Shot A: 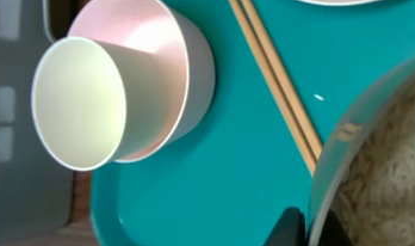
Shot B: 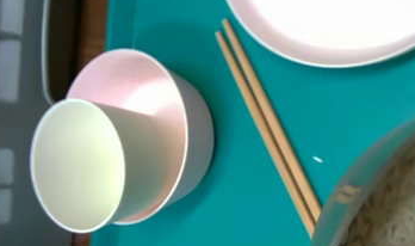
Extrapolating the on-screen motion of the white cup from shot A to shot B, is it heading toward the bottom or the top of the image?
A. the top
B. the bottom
B.
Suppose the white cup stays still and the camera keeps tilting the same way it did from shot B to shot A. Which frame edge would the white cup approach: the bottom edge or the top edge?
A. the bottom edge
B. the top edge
B.
